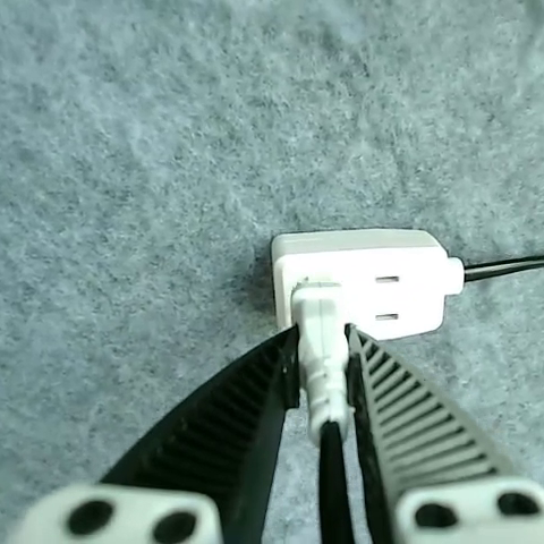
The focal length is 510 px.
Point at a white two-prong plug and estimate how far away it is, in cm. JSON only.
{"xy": [320, 367], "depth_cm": 12.0}
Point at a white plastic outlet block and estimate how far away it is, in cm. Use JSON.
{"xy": [362, 271], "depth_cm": 13.8}
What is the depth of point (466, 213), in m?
0.16
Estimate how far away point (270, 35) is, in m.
0.13
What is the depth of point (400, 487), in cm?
7.9
